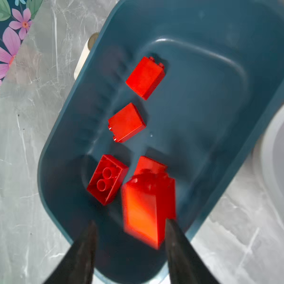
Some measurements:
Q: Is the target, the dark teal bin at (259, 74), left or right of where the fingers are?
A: right
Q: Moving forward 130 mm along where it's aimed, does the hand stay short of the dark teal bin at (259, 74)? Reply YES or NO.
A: NO
